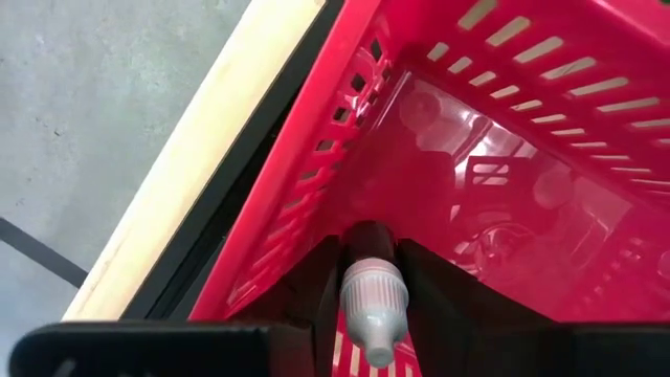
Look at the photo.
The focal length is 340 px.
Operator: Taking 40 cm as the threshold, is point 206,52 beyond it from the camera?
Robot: Yes.
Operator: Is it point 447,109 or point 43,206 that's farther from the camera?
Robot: Point 43,206.
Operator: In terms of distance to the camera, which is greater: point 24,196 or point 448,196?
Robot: Point 24,196.
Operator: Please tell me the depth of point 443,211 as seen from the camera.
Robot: 11.1 cm.
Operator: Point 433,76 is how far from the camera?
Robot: 10.0 cm.
